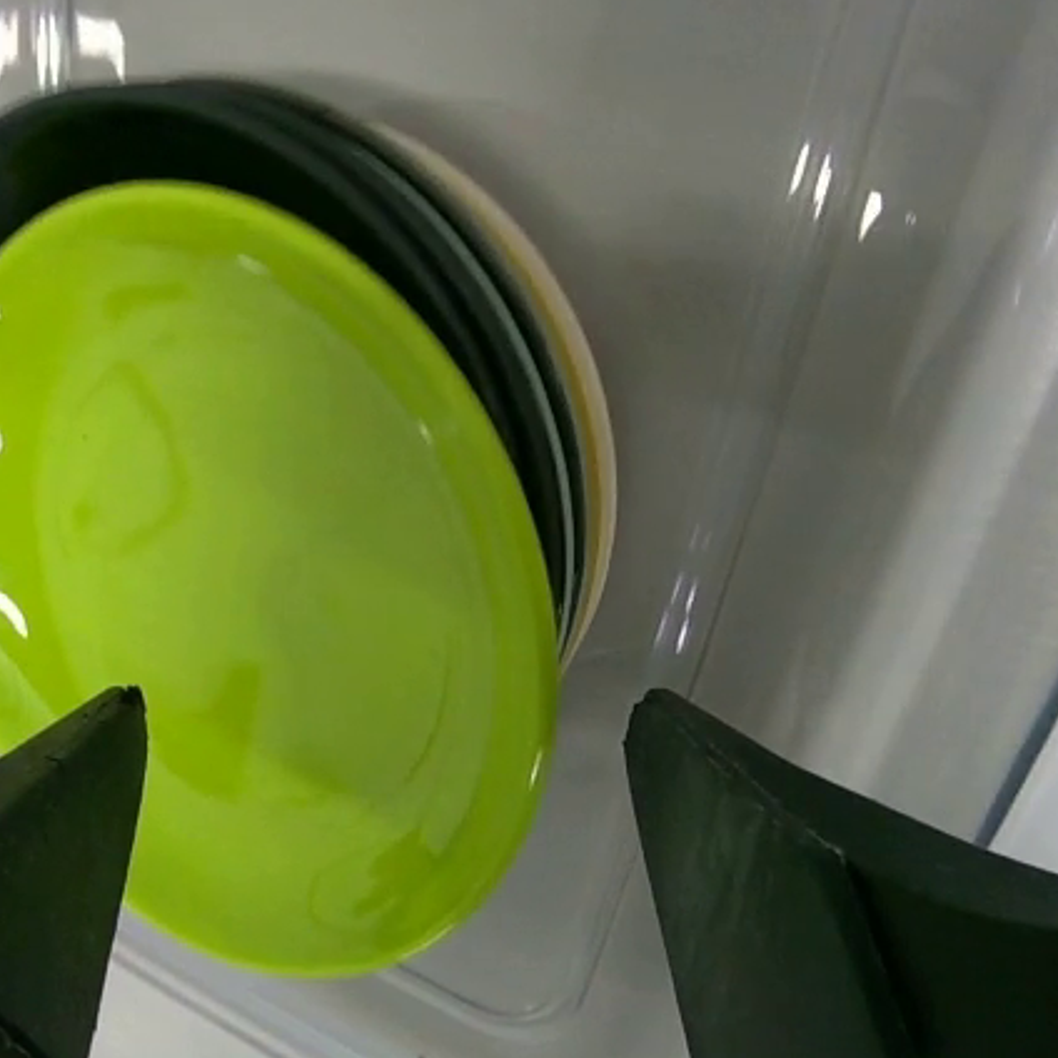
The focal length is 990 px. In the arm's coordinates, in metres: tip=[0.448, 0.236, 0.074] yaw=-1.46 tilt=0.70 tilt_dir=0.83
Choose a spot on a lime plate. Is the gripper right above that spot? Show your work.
Lime plate: pixel (238, 555)
Going straight down, the gripper lands at: (438, 664)
Error right in the picture ≈ -0.043 m
Error up in the picture ≈ 0.011 m
Picture right, in the arm's axes = (cos(yaw), sin(yaw)) = (cos(-1.46), sin(-1.46)) = (0.111, -0.994)
Picture up, in the arm's axes = (-sin(yaw), cos(yaw)) = (0.994, 0.111)
Move = error right × picture right + error up × picture up = -0.043 × (0.111, -0.994) + 0.011 × (0.994, 0.111) = (0.006, 0.044) m
New position = tip + move = (0.448, 0.236) + (0.006, 0.044) = (0.454, 0.280) m
Distance to move = √(0.006² + 0.044²) = 0.044 m
Lined up (within 0.02 m)? 0.044 ≥ 0.02, so no
